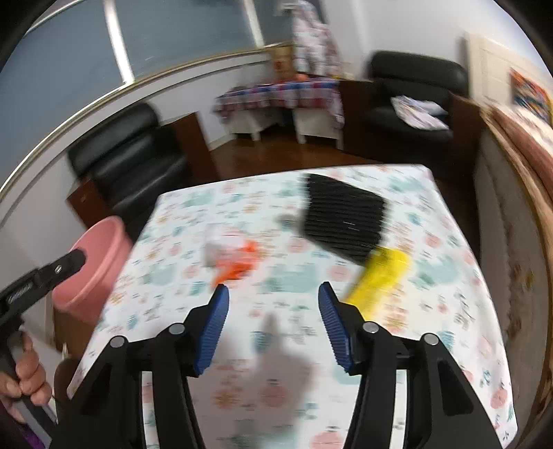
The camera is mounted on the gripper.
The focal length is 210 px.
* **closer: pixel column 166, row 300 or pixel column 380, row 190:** pixel column 166, row 300
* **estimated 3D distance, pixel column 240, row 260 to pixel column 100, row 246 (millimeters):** 406
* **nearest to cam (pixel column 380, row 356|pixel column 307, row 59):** pixel column 380, row 356
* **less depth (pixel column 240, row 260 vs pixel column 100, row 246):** pixel column 240, row 260
